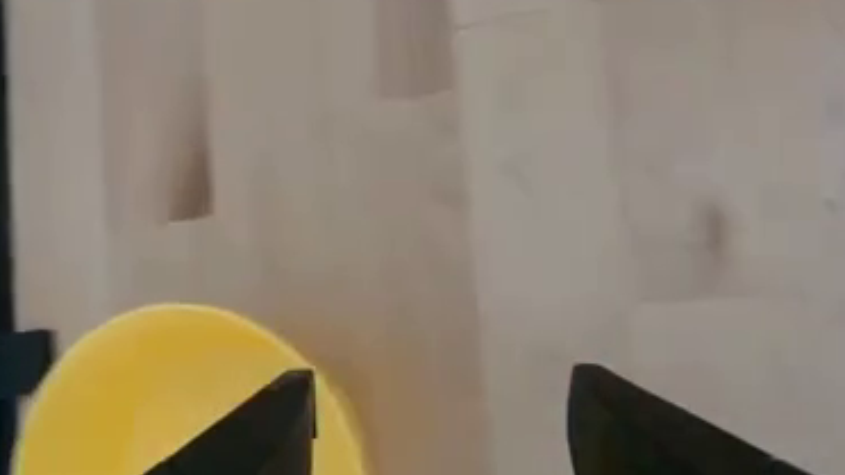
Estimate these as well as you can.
The yellow mini bowl at [171, 364] lies at roughly 258 mm from the camera.
From the hand's current position, the yellow mini bowl at [171, 364] is to the left.
